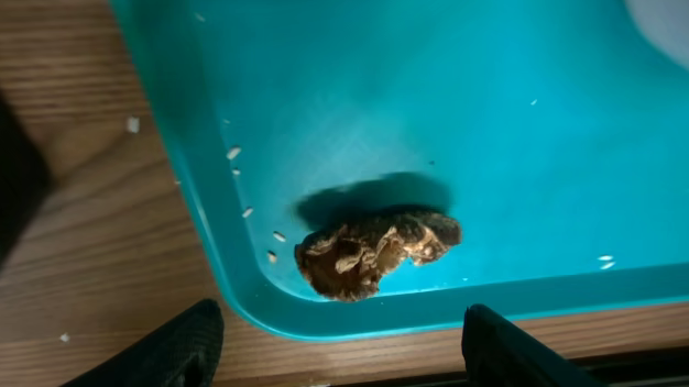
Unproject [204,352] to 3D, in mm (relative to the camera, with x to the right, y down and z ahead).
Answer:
(-33, 37, 83)

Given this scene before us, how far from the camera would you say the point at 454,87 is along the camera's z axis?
0.131m

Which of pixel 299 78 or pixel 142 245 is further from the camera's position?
pixel 142 245

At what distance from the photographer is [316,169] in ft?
0.476

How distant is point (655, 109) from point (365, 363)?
0.675 feet

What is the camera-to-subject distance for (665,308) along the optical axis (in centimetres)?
22.7

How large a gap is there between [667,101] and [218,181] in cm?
18.1

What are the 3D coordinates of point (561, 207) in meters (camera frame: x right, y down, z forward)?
(0.103, 0.007, 0.167)

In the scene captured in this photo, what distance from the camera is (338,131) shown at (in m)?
0.137

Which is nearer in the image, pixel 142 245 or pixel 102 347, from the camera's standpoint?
pixel 142 245

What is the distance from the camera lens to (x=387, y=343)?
0.225m

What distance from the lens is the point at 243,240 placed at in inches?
6.26

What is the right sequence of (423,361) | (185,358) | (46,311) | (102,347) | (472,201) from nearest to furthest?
(185,358) → (472,201) → (46,311) → (102,347) → (423,361)

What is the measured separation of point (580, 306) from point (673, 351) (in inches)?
5.68

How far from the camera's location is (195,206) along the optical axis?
5.21 inches

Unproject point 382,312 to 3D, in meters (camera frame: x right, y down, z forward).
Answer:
(0.020, 0.063, 0.189)

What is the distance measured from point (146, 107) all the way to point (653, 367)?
0.359m

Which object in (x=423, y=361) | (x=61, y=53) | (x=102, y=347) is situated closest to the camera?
(x=61, y=53)

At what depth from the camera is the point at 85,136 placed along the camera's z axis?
133 millimetres

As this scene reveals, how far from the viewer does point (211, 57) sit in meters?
0.119

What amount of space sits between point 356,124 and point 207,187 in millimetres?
61

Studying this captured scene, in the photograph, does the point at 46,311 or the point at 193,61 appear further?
the point at 46,311

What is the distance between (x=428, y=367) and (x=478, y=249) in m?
0.114
